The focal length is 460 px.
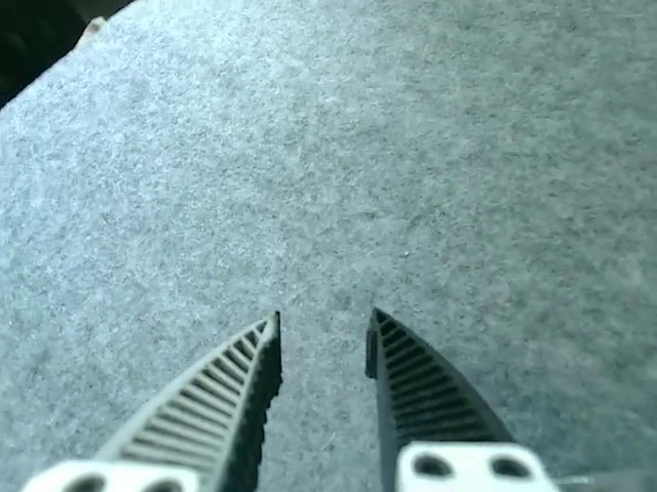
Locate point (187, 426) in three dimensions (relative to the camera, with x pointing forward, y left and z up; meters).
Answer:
(0.089, 0.027, -0.034)

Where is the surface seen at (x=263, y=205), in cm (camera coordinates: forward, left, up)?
(24.9, 3.4, 2.2)

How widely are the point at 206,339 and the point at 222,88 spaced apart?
0.568 feet

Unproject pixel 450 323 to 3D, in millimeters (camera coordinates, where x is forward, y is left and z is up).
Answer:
(193, -51, -32)

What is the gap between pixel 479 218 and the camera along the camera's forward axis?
0.701 ft

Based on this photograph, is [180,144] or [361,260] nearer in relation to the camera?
[361,260]

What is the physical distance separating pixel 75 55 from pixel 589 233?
15.21 inches

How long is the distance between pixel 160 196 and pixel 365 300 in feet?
0.46

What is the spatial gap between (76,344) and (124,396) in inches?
1.71

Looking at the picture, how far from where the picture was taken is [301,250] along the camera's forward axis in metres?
0.23

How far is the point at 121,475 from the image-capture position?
72 millimetres

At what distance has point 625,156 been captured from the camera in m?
0.21

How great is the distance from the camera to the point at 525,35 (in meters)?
0.27

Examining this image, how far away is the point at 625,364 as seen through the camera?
17.0 centimetres

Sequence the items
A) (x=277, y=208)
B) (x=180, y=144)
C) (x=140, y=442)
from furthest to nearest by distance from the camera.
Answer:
(x=180, y=144), (x=277, y=208), (x=140, y=442)

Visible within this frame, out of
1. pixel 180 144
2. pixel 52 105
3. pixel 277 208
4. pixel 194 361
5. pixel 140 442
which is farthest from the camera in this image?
pixel 52 105

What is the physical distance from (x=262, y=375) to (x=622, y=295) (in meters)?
0.15

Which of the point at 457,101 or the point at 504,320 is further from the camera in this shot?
the point at 457,101

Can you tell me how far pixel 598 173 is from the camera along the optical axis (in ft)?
0.69

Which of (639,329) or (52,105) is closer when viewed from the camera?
(639,329)

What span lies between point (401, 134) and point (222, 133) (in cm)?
11.0

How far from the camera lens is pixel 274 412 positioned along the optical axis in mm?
193

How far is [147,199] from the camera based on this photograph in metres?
0.27
